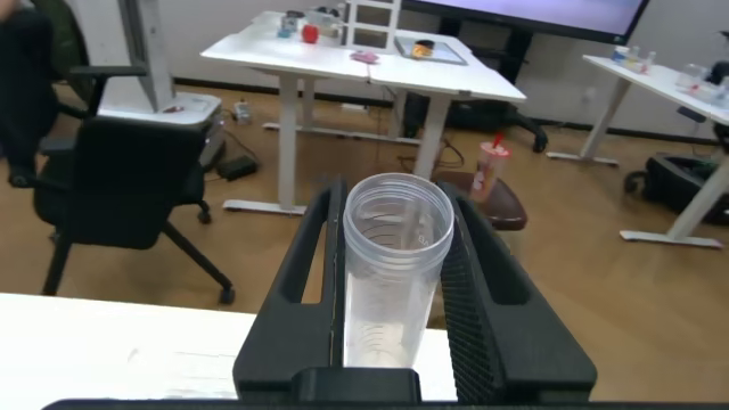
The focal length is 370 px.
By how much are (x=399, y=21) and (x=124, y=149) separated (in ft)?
7.668

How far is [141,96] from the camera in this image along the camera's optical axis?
1.787 meters

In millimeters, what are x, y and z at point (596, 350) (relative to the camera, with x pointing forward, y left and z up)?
(1324, -849, -511)

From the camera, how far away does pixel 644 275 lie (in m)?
1.711

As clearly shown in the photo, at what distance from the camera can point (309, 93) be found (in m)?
2.362

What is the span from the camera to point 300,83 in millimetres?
3057

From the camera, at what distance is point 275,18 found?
6.428ft

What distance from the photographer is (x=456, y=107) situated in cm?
285.7

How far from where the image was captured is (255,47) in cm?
144.3

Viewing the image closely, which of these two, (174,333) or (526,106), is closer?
(174,333)

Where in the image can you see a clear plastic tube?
(393,279)

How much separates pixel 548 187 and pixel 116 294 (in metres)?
2.294

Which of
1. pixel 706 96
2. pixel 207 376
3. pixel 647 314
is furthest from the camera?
pixel 706 96

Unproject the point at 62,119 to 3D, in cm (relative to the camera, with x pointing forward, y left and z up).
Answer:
(225.9, 185.1, 55.5)

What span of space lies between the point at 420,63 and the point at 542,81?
6.278ft

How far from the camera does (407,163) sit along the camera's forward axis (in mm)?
2348

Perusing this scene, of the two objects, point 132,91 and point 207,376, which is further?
point 132,91

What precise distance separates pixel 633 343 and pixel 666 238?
34.22 inches
